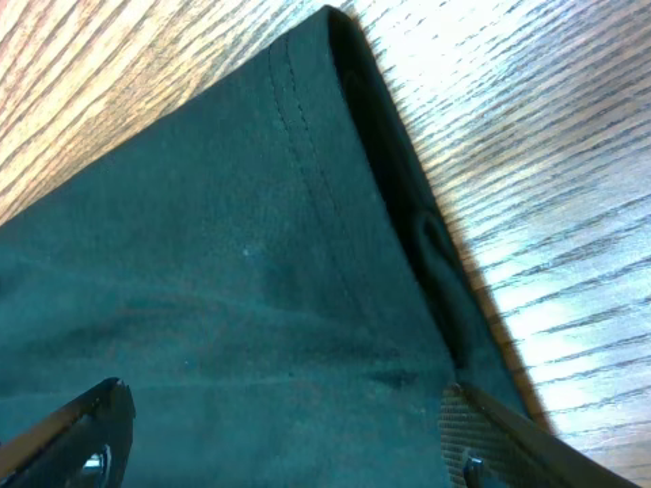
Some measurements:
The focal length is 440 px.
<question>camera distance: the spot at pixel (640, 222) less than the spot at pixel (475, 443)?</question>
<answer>No.</answer>
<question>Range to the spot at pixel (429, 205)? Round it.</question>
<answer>Approximately 14 cm.</answer>
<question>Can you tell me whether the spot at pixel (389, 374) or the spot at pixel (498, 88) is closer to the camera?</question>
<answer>The spot at pixel (498, 88).</answer>
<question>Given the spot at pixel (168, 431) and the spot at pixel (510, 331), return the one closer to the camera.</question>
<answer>The spot at pixel (510, 331).</answer>
